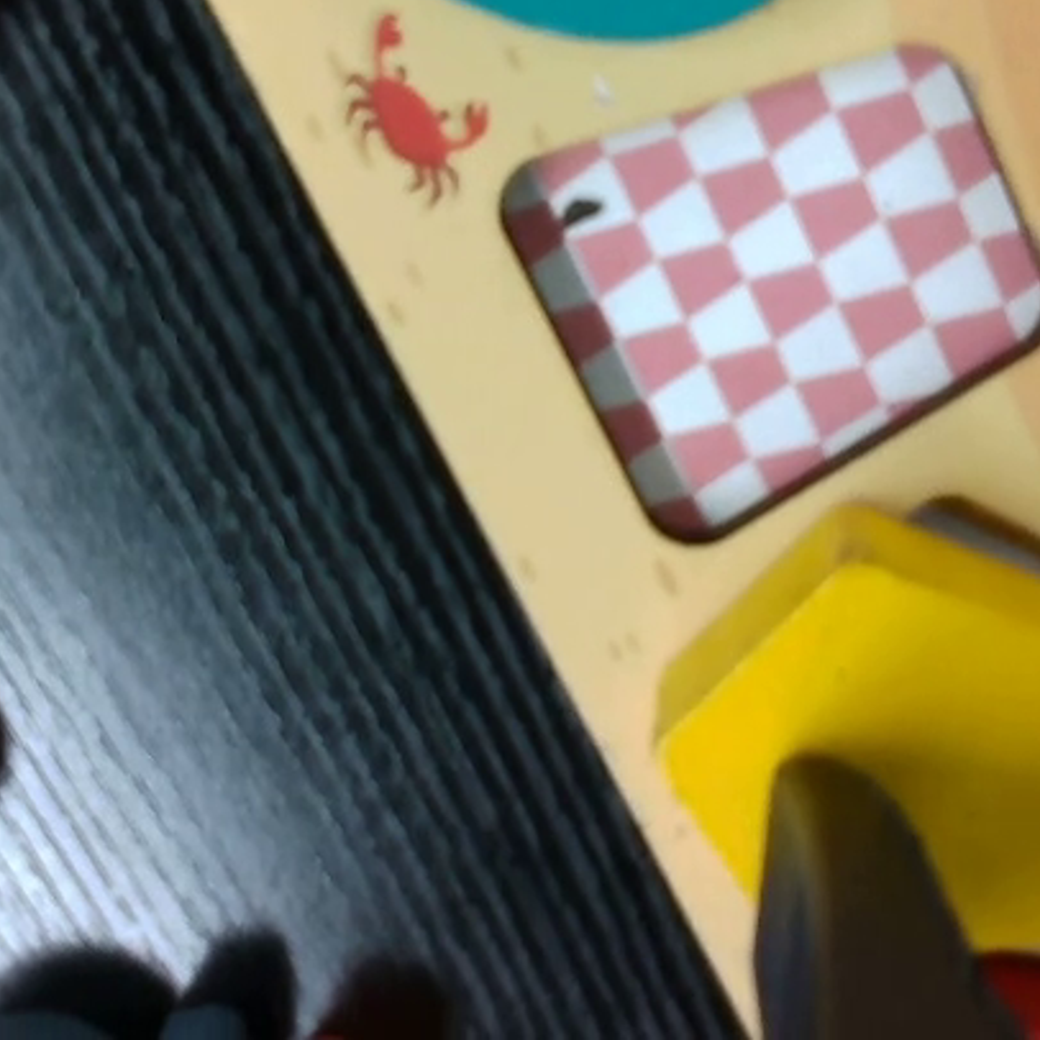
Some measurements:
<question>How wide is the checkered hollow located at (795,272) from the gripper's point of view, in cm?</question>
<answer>3.3 cm.</answer>
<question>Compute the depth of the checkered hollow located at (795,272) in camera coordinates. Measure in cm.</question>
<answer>11.7 cm.</answer>
